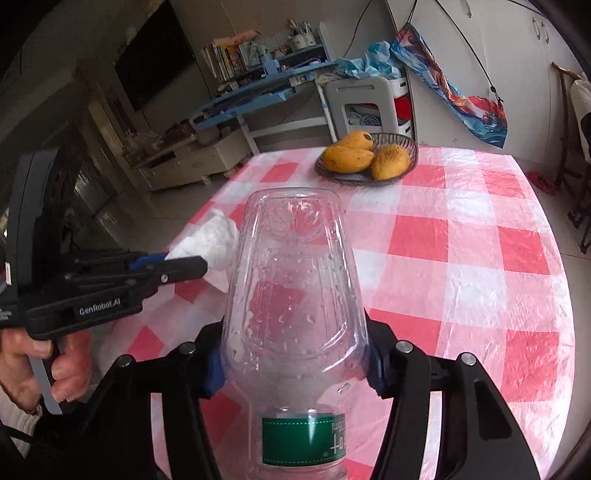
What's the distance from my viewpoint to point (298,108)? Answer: Its depth is about 49.1 inches.
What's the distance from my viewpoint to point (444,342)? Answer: Its depth is about 4.8 inches.
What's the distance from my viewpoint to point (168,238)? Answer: Its depth is about 51.2 inches.
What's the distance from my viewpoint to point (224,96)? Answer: Its depth is about 33.0 inches.
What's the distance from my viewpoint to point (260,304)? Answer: Its depth is about 3.8 inches.
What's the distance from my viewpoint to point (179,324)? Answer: Its depth is about 8.1 inches.
